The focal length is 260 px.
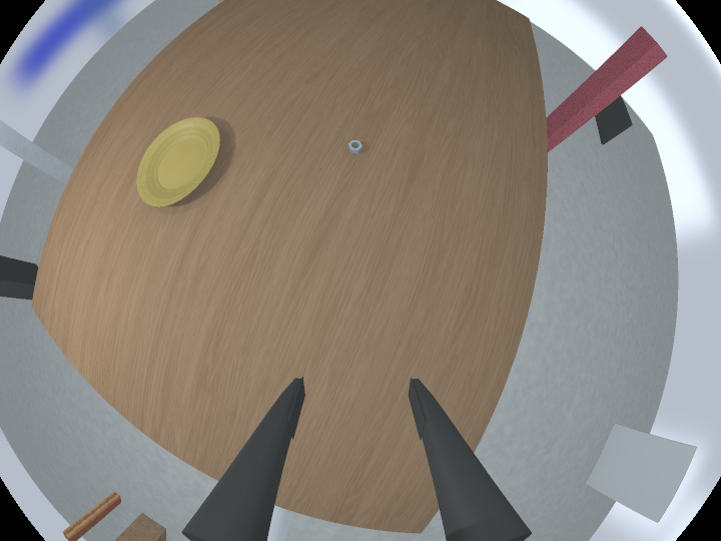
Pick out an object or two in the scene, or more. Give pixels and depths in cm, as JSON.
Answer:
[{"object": "plate", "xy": [177, 161], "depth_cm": 34.6}, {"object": "nut", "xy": [355, 143], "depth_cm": 37.3}]

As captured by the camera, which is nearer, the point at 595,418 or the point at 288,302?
the point at 288,302

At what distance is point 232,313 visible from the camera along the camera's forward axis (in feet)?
1.076

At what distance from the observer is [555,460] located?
3.672ft

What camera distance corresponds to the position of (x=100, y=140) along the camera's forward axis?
340mm

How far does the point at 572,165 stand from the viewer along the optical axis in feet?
4.749

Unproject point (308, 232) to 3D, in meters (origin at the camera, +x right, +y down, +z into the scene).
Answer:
(-0.072, -0.052, 0.353)

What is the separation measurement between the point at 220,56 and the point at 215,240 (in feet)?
1.545

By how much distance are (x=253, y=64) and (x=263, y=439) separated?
62.0 centimetres

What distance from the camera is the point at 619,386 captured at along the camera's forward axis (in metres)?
1.243

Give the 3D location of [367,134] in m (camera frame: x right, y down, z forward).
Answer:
(0.011, -0.222, 0.383)

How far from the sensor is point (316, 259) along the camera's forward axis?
1.143 feet

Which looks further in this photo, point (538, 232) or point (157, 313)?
point (538, 232)

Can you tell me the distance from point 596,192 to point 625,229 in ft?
1.750

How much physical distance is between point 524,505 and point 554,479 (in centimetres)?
30.5

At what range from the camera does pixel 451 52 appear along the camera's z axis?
1.458ft

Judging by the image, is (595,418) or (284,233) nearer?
(284,233)

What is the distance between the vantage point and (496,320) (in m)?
0.360
